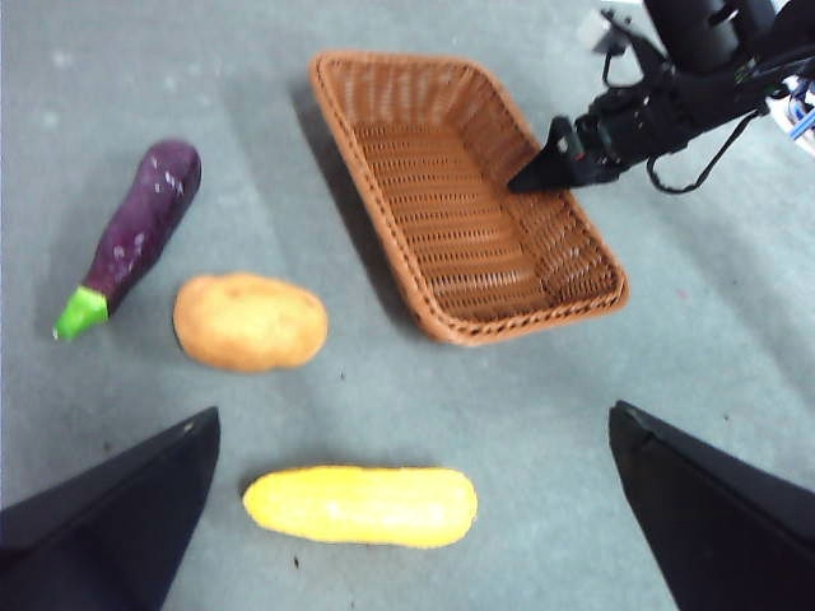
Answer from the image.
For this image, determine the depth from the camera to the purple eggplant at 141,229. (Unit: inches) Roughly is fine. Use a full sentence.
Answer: From where the picture was taken, the purple eggplant at 141,229 is about 15 in away.
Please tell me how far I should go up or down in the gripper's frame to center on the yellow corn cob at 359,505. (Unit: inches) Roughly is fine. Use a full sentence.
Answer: The TCP, moving up or down in the tool frame to center on the yellow corn cob at 359,505, needs to go 6 in down.
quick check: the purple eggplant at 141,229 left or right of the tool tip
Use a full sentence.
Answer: With respect to the fingers, the purple eggplant at 141,229 is located on the left.
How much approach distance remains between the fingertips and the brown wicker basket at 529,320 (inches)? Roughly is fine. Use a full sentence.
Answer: Ignoring sideways offset, the brown wicker basket at 529,320 is ahead of the fingertips along the tool axis by 10 in.
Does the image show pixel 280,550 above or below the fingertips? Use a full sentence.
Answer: Pixel 280,550 appears below the fingertips in the image.
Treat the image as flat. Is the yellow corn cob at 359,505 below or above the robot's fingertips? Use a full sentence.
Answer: In the image, the yellow corn cob at 359,505 is below the robot's fingertips.
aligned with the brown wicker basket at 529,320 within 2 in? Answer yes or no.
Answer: No
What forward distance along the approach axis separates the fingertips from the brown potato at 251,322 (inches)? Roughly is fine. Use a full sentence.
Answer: The remaining forward travel before the fingers are even with the brown potato at 251,322 is 8 in.
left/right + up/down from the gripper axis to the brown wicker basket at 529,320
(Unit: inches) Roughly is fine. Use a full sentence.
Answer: To line the gripper up with the brown wicker basket at 529,320 in its own frame, it should move 3 in right and 3 in down.
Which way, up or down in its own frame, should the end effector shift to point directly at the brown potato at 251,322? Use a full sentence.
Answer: In gripper coordinates, the vertical direction toward the brown potato at 251,322 is down.
